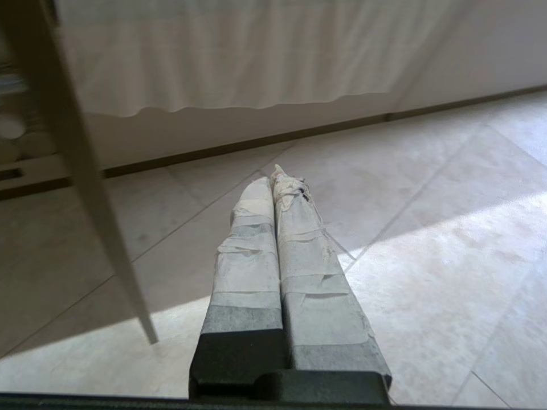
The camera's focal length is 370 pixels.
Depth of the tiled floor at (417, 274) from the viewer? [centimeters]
93.7 cm
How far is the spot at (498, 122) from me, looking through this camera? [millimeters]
1315 mm
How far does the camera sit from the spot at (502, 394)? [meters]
0.821 m
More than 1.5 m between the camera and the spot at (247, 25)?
no
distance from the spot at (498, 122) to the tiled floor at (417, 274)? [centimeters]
72.7 cm
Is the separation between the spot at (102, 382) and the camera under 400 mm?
no
